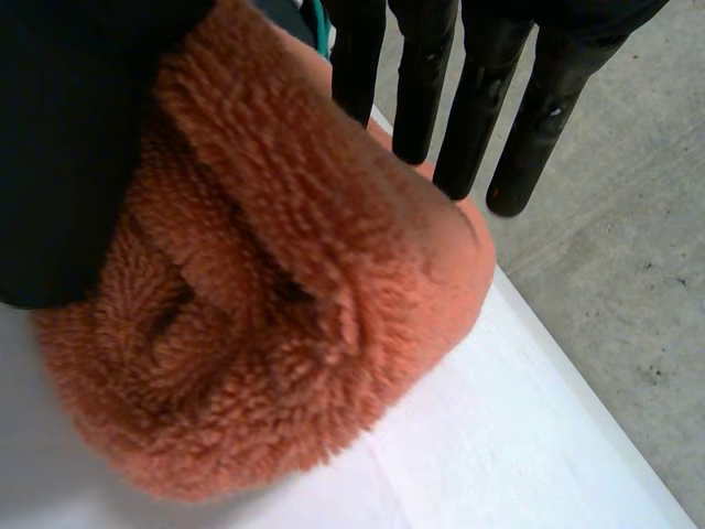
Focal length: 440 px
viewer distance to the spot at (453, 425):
19.2 cm.
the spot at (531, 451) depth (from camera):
24.2 cm.
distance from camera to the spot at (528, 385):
32.3 cm.
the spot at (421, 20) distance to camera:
12.1 cm.
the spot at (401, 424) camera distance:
16.2 cm.
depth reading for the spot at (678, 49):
56.4 cm.
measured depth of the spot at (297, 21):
51.6 cm.
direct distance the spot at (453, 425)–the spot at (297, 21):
49.6 cm.
